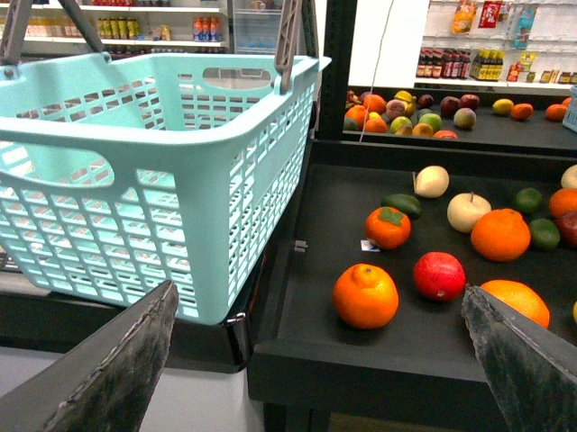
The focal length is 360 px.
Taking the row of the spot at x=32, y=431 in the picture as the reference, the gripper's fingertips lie above it.
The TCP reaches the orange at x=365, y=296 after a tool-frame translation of 9.4cm right, 25.7cm down and 28.3cm forward.
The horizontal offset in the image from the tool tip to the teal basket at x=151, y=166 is 8.8cm left.
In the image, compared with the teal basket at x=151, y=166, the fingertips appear lower.
